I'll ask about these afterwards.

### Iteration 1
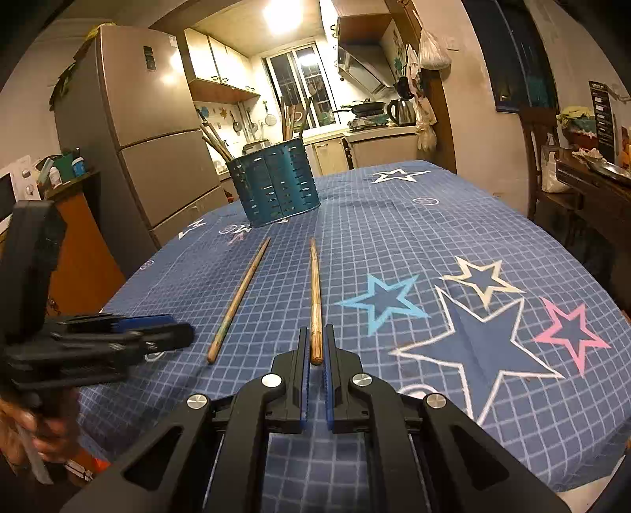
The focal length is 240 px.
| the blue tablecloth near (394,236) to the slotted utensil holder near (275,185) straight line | 250 millimetres |
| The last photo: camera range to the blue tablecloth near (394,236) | 277 millimetres |
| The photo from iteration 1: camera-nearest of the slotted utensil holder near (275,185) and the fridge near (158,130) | the slotted utensil holder |

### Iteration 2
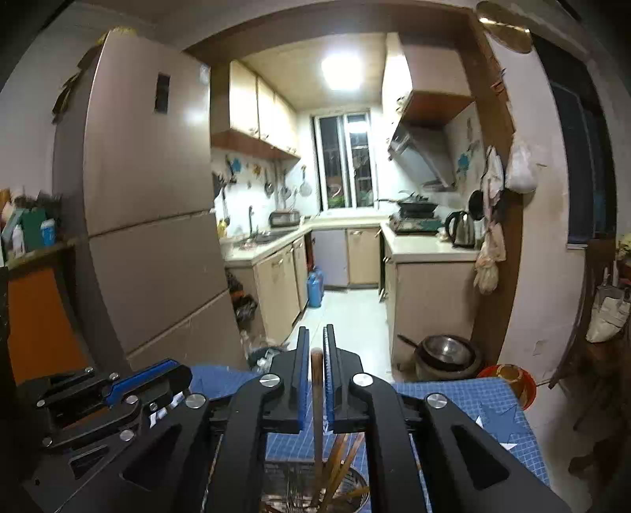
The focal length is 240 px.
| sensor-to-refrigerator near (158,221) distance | 648 millimetres |
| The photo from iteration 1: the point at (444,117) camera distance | 999 millimetres |
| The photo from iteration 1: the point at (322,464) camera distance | 97 millimetres |
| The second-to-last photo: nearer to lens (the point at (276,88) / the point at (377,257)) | the point at (377,257) |
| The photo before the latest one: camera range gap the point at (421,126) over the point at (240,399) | 1050 millimetres |
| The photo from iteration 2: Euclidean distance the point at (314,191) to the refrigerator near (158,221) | 2596 millimetres |
